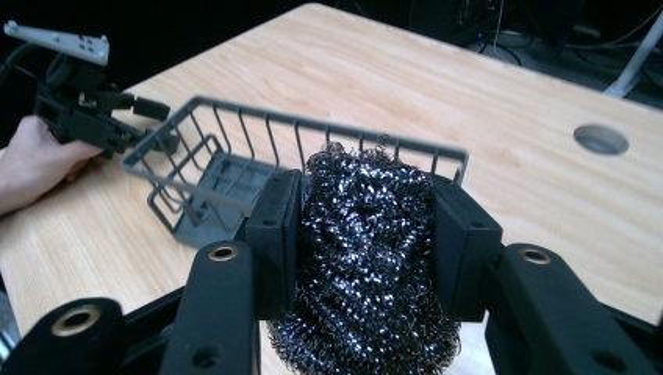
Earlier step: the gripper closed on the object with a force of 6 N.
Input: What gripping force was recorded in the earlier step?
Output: 6 N
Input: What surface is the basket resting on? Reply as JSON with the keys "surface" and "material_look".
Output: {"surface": "table", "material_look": "light wood grain"}
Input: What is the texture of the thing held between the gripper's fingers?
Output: Shiny, tangled and wiry
Input: Calculate the distance from the steel scourer near (368, 258) to pixel (530, 200). Round it. Answer in a sentence.
Output: The actual distance between the steel scourer near (368, 258) and pixel (530, 200) is close to 0.29 m.
Input: Is pixel (419, 30) located more distant from the camera compared to pixel (161, 263)? Write 1 for yes and 0 for no.
Output: 1
Input: What's the z-distance of the steel scourer near (368, 258) from the camera? Round it. Answer in a sentence.
Output: The distance between the camera and the steel scourer near (368, 258) comes out to 0.09 m.
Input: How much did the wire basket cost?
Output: I can't tell the basket's price from a photo.
